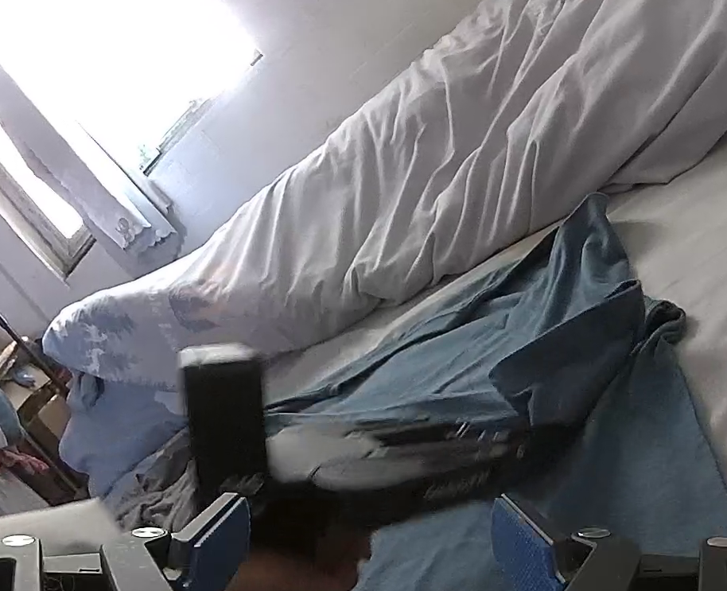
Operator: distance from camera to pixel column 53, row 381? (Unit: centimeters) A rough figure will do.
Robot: That's 166 centimeters.
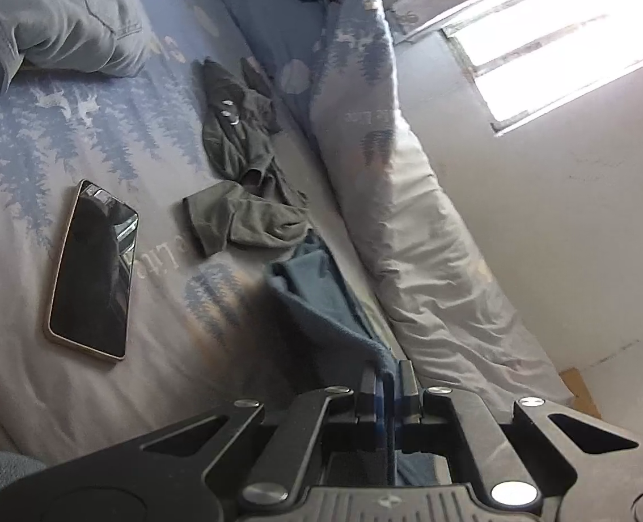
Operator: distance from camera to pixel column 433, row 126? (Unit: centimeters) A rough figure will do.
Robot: That's 145 centimeters.
